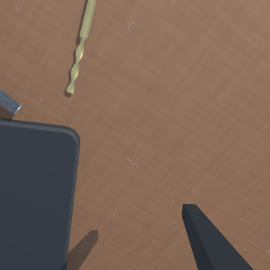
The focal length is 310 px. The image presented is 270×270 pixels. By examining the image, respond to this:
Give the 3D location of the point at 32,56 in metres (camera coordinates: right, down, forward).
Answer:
(-0.057, -0.044, 0.169)

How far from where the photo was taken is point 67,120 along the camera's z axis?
0.185 m

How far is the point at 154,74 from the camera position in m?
0.179

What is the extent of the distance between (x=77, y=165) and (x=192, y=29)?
10.2cm

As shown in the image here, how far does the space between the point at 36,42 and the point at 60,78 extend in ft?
0.076

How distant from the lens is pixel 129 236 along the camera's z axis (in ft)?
0.730

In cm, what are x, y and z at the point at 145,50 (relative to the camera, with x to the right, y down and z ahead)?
(0.6, -4.7, 17.4)

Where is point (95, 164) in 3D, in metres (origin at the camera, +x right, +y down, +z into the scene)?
(-0.025, 0.019, 0.198)

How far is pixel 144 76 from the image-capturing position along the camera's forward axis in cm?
17.9

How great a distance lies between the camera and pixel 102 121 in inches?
7.37

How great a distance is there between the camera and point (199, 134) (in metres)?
0.197

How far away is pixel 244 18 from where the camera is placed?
173mm

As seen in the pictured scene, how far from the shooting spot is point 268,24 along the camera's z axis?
175mm

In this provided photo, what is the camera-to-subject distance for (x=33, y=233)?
204 millimetres
